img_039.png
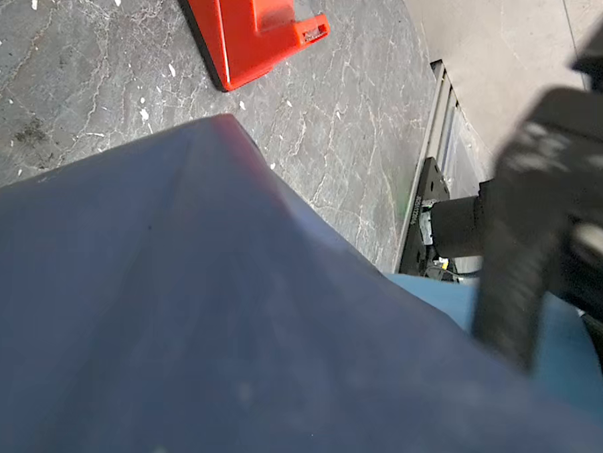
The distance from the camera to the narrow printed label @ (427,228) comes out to 53.0 cm.
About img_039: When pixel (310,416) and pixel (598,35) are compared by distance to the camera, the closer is pixel (310,416).
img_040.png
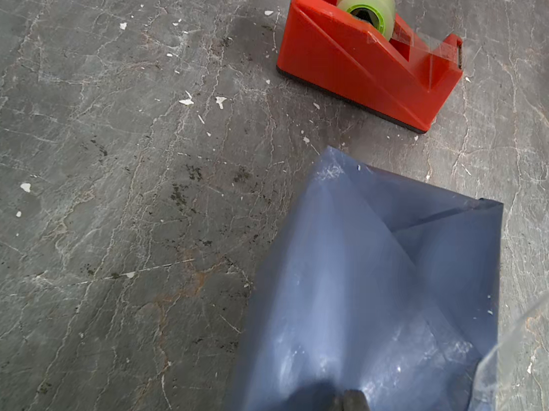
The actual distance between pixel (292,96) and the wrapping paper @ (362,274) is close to 22.4 cm.
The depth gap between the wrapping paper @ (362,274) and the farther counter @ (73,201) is 13.5 cm.
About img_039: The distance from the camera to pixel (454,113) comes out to 76.8 cm.
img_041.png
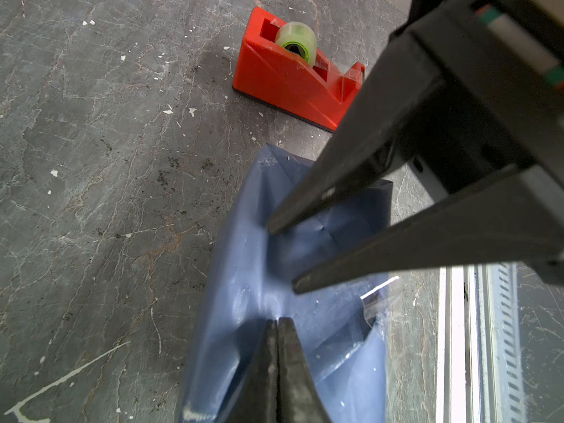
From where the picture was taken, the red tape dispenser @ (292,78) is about 26.3 cm away.
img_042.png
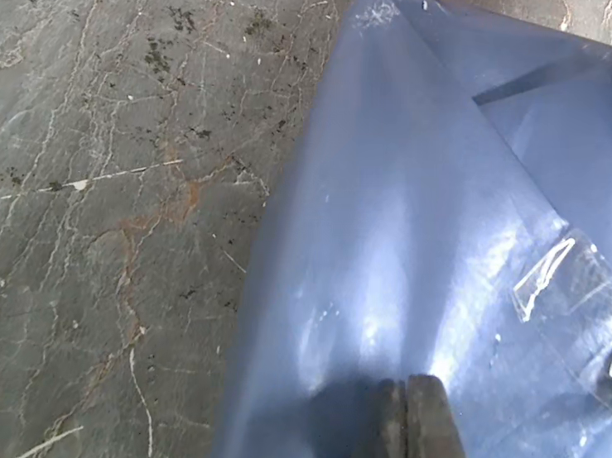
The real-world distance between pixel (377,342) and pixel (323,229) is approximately 1.9 cm.
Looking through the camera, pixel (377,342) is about 9.4 cm away.
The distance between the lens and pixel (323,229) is 9.8 cm.
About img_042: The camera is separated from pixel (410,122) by 10.2 cm.
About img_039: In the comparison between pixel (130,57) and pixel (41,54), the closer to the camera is pixel (41,54).
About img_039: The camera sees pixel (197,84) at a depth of 27.3 cm.
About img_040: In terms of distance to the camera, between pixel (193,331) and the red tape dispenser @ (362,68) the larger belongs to the red tape dispenser @ (362,68).
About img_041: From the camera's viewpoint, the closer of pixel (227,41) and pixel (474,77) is pixel (474,77).
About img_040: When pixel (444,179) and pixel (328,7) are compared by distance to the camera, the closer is pixel (328,7).
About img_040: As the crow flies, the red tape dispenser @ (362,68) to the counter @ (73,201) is 22.1 cm.
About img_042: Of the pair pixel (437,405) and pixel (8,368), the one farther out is pixel (8,368).
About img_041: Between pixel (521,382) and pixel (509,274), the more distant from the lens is pixel (509,274).
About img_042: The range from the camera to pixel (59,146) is 22.6 cm.
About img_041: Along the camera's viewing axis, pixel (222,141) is 25.8 cm out.
